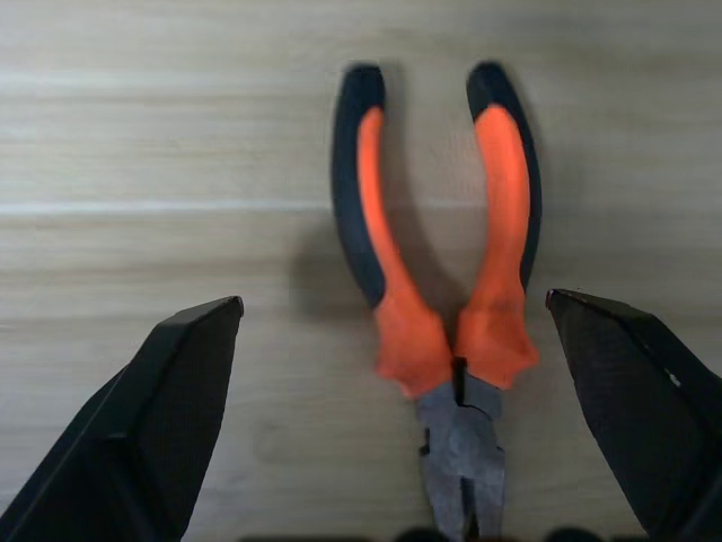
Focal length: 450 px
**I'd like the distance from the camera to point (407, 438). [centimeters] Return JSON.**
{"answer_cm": 13.1}

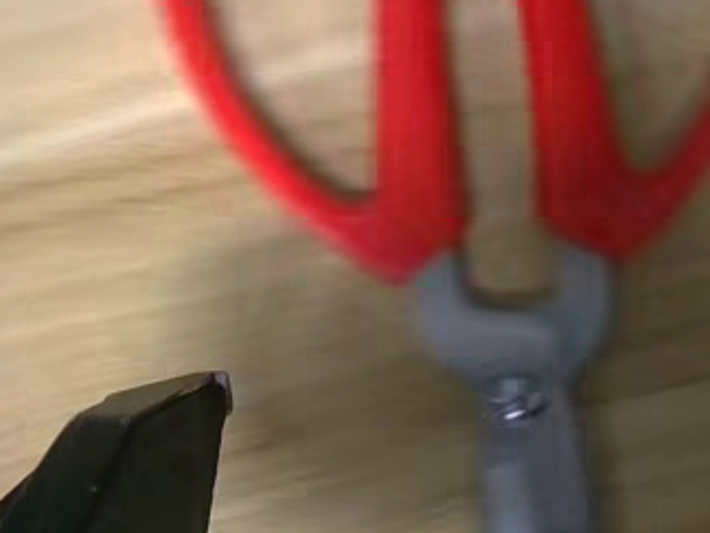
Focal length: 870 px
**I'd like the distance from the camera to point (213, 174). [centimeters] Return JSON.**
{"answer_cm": 12.6}

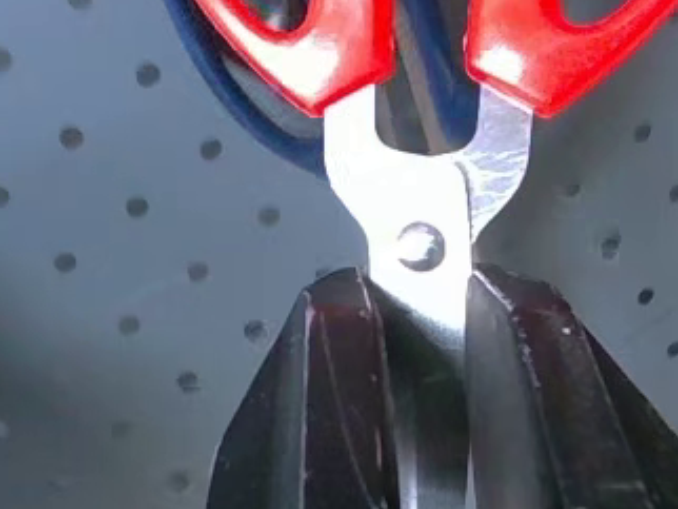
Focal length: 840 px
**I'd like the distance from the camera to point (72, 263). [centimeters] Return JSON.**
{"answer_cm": 21.2}

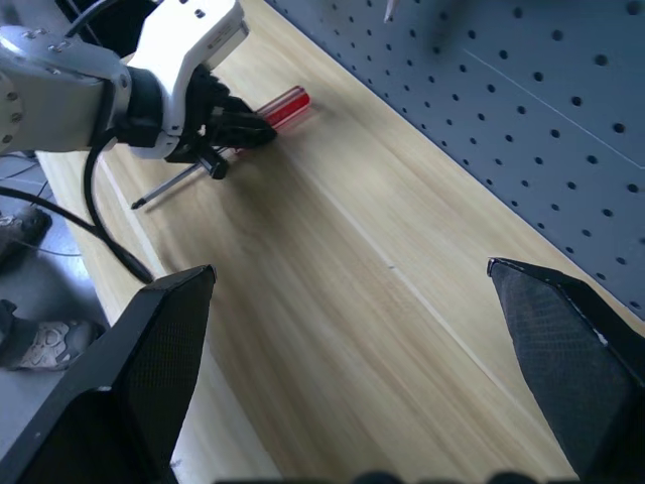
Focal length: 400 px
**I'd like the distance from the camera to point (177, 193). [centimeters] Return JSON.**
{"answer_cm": 33.9}

